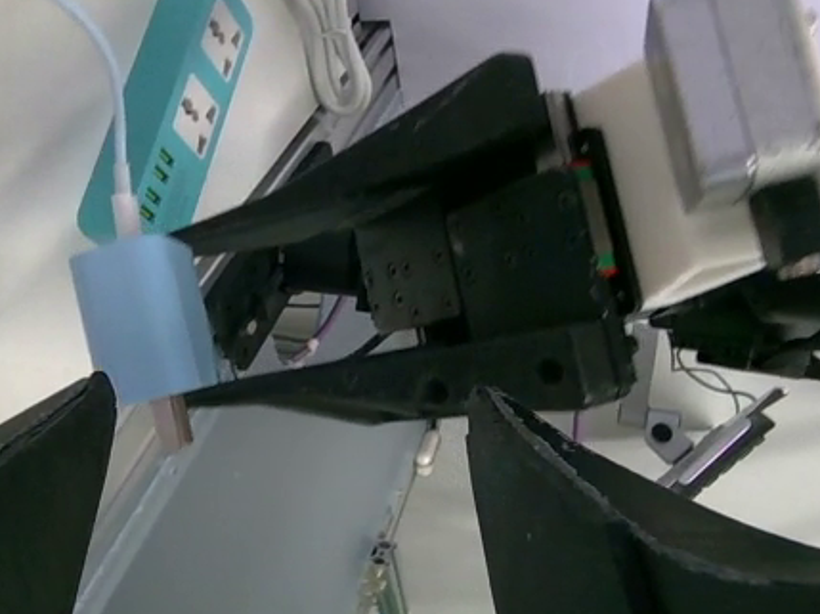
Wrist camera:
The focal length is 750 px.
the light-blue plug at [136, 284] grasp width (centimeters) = 3
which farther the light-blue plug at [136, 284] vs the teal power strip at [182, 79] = teal power strip
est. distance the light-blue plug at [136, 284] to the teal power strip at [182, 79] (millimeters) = 218
